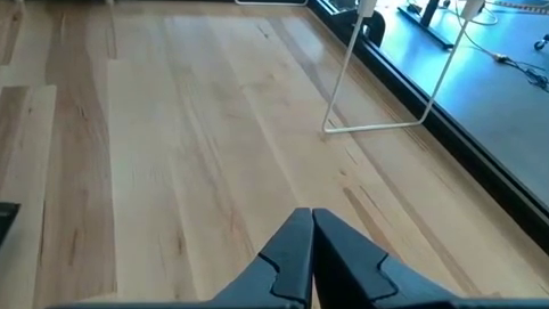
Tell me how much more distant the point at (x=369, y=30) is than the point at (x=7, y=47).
171 mm.
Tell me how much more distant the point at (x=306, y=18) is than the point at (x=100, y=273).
362 mm.
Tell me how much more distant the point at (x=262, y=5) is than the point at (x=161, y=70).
190 mm.
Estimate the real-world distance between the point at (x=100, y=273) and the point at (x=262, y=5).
494 mm.
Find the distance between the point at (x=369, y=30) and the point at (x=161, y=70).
324 mm.
